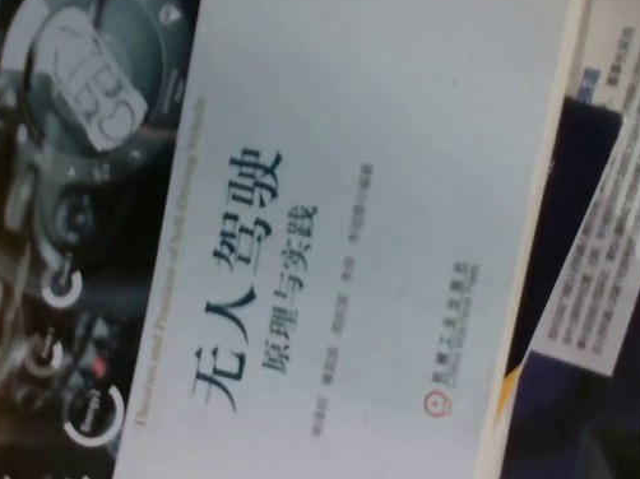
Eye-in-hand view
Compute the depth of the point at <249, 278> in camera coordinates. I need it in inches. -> 8.7
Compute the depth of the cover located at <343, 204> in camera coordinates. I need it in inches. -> 8.3
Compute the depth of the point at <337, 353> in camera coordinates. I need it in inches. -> 8.2
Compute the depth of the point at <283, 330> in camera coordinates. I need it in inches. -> 8.5
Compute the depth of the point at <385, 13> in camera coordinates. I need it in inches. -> 8.3
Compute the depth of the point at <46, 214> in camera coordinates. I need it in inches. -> 10.0
